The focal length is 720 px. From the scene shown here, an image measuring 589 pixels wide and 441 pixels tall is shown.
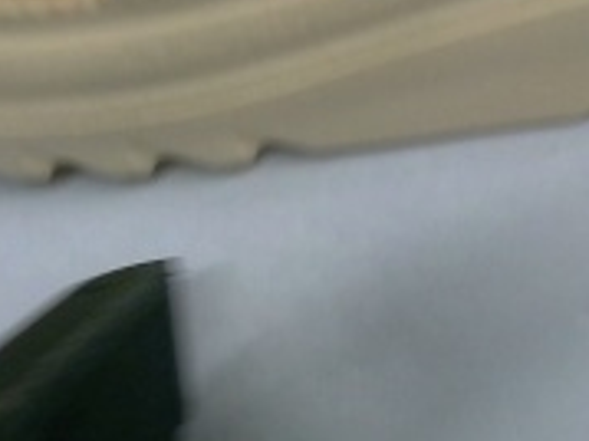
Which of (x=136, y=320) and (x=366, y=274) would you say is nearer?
(x=136, y=320)

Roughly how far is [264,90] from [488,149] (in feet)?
0.13

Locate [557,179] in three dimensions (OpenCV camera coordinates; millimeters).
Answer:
(44, -7, 115)

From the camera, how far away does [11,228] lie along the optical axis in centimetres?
13.2

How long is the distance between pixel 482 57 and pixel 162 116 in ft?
0.16

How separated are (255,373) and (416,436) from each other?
26mm

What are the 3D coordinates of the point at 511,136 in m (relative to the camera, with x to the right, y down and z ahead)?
(0.038, -0.015, 0.121)

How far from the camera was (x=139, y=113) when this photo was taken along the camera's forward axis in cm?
11.4

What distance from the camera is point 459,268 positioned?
0.11m

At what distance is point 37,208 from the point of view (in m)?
0.13

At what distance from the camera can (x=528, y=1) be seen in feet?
0.31

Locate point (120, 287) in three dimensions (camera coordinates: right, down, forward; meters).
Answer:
(-0.019, 0.008, 0.086)

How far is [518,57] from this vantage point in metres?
0.10

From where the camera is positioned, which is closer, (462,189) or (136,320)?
(136,320)

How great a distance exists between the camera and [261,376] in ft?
0.37

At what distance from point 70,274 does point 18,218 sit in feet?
0.05

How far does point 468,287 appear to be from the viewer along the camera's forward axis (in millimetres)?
111

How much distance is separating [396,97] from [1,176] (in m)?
0.07

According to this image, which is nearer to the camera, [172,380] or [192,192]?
[172,380]

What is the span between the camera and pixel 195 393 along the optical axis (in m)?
0.11
